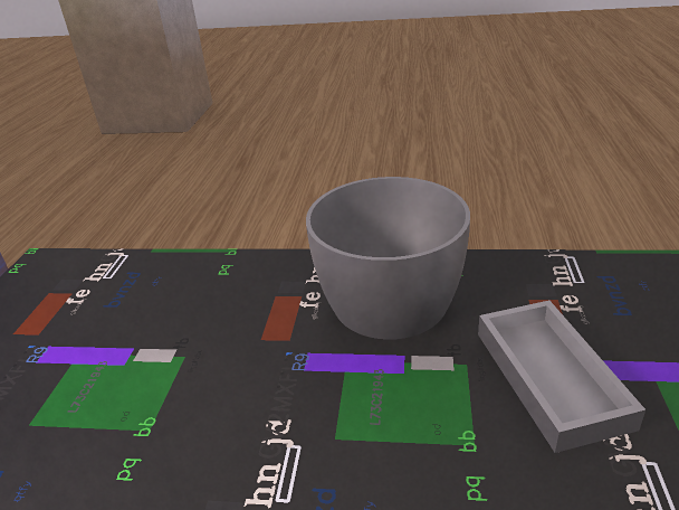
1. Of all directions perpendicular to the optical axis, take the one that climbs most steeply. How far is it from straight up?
34 degrees.
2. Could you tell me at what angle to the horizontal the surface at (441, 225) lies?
84 degrees.
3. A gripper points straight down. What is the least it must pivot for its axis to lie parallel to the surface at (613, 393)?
3 degrees.
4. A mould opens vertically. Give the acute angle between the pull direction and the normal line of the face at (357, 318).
75 degrees.
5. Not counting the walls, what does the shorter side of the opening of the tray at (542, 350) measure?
0.04m.
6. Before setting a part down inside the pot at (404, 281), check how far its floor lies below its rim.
0.08m.
